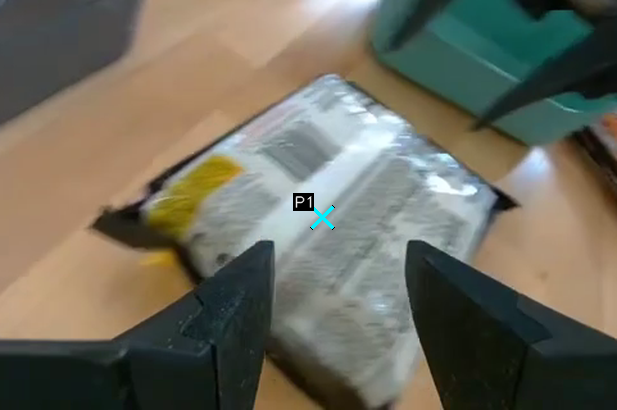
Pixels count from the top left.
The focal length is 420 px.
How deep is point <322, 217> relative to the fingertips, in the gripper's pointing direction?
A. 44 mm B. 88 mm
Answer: A
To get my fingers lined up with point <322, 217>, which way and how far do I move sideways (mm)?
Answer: left: 2 mm
